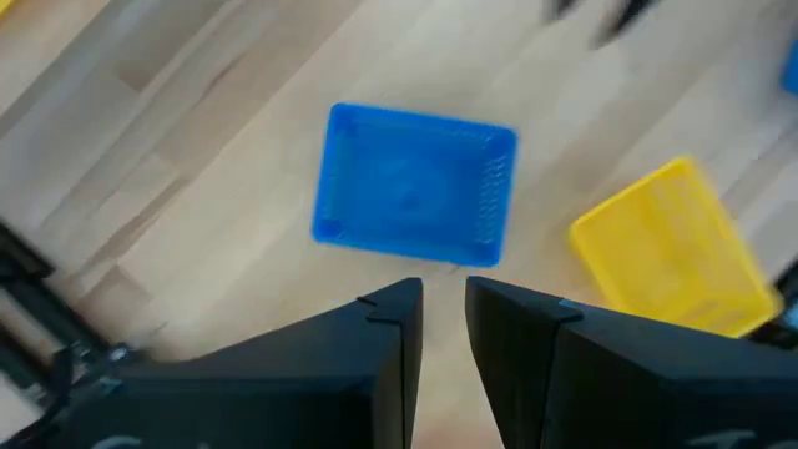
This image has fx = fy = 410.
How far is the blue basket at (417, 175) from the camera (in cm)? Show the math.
Physical size ~ 16.9 cm
Edge pixels: (320, 170), (508, 199)
Apparent size = sqrt((508 - 320)**2 + (199 - 170)**2) = 190 px
Distance = focal length * physical size / apparent size = 410 * 16.9 / 190 = 36.5 cm
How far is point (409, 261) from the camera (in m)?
0.393
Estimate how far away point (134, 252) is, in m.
0.384
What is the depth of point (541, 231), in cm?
39.5
